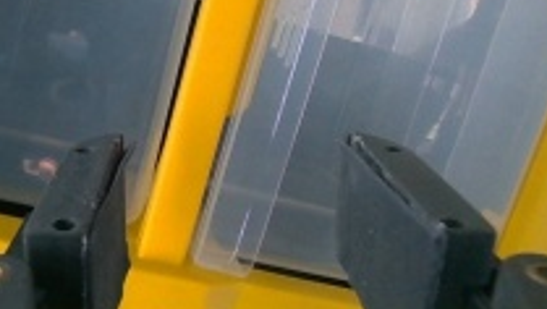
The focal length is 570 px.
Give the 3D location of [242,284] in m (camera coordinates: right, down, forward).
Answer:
(-0.008, 0.032, 0.141)

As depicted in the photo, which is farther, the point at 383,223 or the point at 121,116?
the point at 121,116

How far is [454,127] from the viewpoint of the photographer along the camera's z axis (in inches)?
6.14

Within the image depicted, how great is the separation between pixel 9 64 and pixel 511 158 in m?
0.130

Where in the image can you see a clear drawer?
(391, 53)

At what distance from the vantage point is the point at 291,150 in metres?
0.145

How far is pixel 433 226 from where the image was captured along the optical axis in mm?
78

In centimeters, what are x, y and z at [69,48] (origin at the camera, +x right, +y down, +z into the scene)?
(-4.9, -2.5, 12.9)

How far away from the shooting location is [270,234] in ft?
0.487

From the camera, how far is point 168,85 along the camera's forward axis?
0.136 meters

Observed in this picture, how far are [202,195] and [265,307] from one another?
3.3 cm

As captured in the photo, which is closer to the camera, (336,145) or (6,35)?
(6,35)

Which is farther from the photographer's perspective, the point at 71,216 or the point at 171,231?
the point at 171,231

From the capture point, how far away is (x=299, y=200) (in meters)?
0.149

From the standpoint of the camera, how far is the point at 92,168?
8.8 centimetres

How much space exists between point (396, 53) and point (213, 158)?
2.09 inches

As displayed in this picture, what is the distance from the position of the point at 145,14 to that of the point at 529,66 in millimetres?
98

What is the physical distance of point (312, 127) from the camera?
146 millimetres
